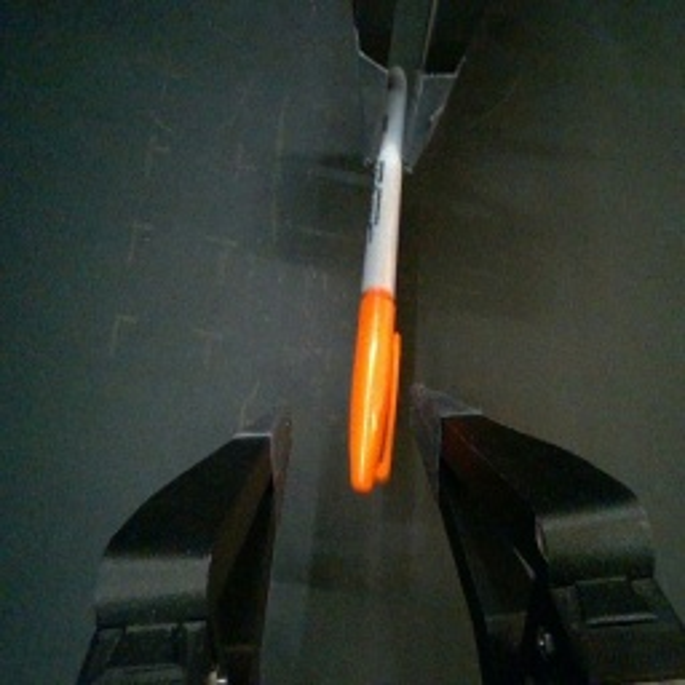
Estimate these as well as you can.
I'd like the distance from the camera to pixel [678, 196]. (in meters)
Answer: approximately 0.197 meters
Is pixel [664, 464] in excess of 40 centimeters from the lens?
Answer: no
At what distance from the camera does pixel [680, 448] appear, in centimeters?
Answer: approximately 17.4 centimeters
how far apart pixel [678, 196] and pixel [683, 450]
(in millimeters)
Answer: approximately 91 millimeters
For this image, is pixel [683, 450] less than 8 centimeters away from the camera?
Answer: no
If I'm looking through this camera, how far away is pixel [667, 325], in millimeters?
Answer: approximately 184 millimeters
